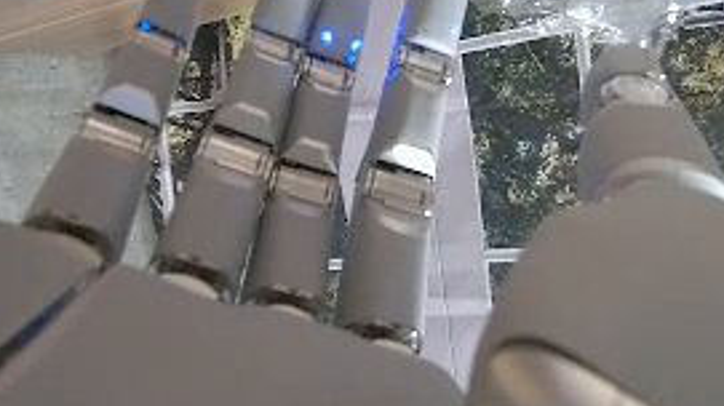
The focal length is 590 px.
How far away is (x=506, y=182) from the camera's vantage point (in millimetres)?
587

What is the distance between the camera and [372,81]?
2.031 feet

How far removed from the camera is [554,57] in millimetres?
548

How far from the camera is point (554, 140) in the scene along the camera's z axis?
0.561 m

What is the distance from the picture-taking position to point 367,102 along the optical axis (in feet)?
2.055

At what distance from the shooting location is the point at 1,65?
0.653 m
